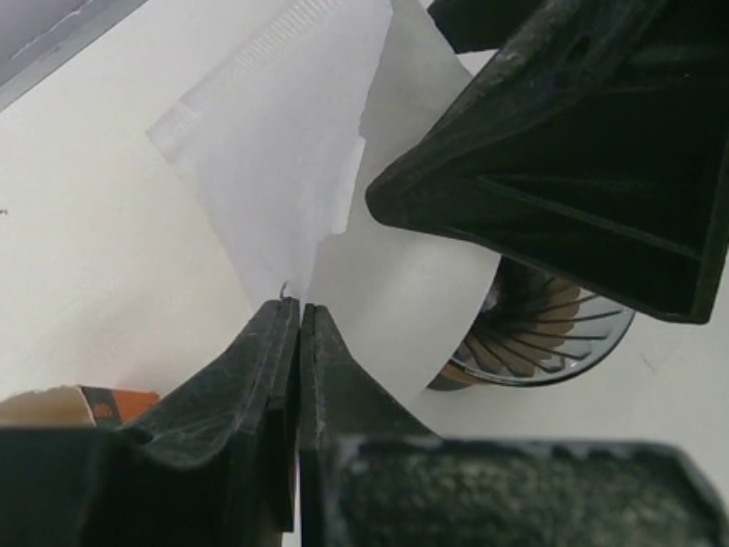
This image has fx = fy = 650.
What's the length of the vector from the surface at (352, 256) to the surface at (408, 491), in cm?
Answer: About 12 cm apart.
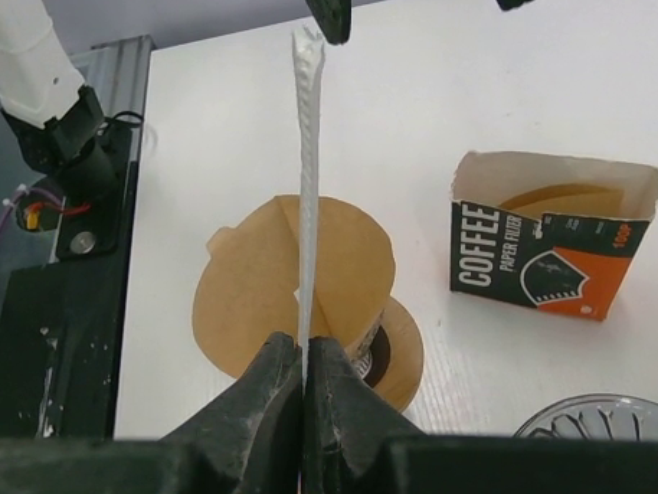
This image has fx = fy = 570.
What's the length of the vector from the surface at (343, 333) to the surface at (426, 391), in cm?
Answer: About 17 cm apart.
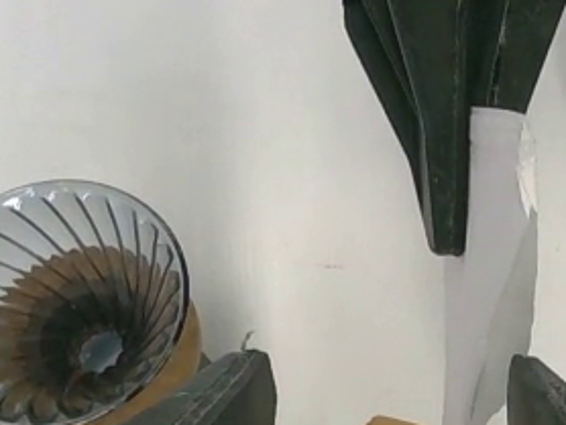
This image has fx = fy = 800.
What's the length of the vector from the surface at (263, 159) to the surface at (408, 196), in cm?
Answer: About 11 cm apart.
